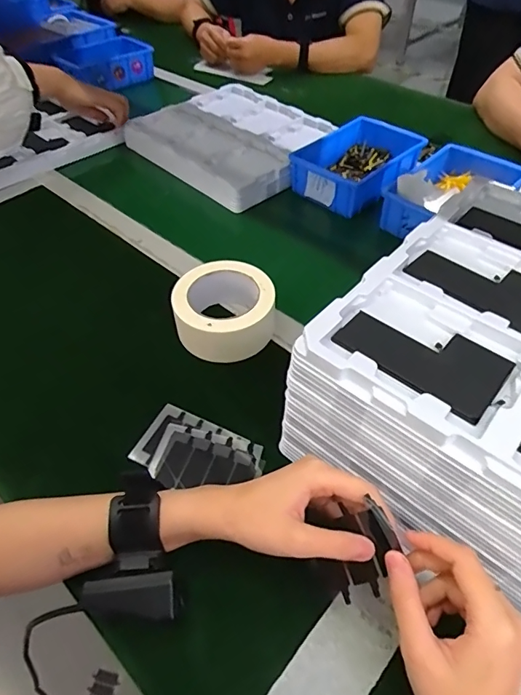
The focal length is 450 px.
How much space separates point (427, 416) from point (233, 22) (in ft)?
4.71

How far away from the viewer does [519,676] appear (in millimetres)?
251

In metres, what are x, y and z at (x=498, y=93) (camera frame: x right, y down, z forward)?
(0.452, -0.483, 0.852)

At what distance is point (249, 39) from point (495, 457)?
1089 millimetres

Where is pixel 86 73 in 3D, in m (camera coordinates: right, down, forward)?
(-0.412, -0.652, 1.052)

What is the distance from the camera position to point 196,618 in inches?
13.31

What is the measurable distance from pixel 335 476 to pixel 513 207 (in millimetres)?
326

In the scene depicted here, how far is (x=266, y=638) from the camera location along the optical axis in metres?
0.33

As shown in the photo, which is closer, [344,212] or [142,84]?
[344,212]

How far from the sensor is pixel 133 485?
0.33 metres

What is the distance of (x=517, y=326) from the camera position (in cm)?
33.2

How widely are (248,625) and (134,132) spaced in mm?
782

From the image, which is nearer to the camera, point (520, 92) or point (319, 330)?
point (319, 330)

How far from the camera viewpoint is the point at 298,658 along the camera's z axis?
317 millimetres

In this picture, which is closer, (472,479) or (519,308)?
(472,479)

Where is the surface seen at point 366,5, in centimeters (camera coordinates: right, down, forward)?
(24.9, -80.4, 104.5)

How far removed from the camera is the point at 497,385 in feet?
0.97

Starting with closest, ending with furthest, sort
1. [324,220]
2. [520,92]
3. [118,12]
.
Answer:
[324,220] < [520,92] < [118,12]

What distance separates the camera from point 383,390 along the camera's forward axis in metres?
0.29

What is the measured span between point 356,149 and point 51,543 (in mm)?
719

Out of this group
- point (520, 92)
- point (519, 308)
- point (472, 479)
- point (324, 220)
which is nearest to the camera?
point (472, 479)

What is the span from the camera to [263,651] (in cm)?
32.3

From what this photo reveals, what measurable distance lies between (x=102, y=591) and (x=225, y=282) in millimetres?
325
